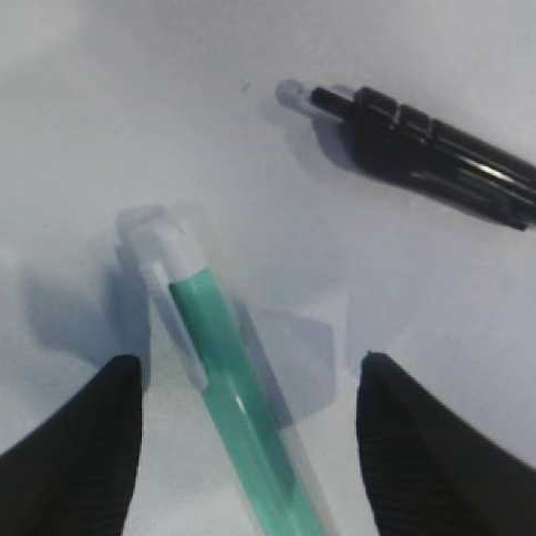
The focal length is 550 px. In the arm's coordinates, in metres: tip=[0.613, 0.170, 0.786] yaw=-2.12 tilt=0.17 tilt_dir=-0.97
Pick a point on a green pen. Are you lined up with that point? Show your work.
Green pen: pixel (178, 274)
Going straight down, the gripper lands at: (250, 394)
Error right in the image ≈ -0.016 m
Error up in the image ≈ 0.028 m
Image right, in the arm's axes = (cos(yaw), sin(yaw)) = (cos(-2.12), sin(-2.12)) = (-0.522, -0.853)
Image up, in the arm's axes = (-sin(yaw), cos(yaw)) = (0.853, -0.522)
Move = error right × image right + error up × image up = -0.016 × (-0.522, -0.853) + 0.028 × (0.853, -0.522) = (0.032, -0.001) m
Goal = tip + move = (0.613, 0.170) + (0.032, -0.001) = (0.645, 0.169) m
Distance to move = √(0.032² + (-0.001)²) = 0.032 m
Lined up (within 0.02 m)? 0.032 ≥ 0.02, so no
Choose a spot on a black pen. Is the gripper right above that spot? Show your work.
Black pen: pixel (407, 147)
Going straight down, the gripper lands at: (250, 394)
Error right in the image ≈ 0.032 m
Error up in the image ≈ 0.053 m
Image right, in the arm's axes = (cos(yaw), sin(yaw)) = (cos(-2.12), sin(-2.12)) = (-0.522, -0.853)
Image up, in the arm's axes = (-sin(yaw), cos(yaw)) = (0.853, -0.522)
Move = error right × image right + error up × image up = 0.032 × (-0.522, -0.853) + 0.053 × (0.853, -0.522) = (0.029, -0.055) m
Goal = tip + move = (0.613, 0.170) + (0.029, -0.055) = (0.642, 0.115) m
Distance to move = √(0.029² + (-0.055)²) = 0.062 m
Lined up (within 0.02 m)? 0.062 ≥ 0.02, so no
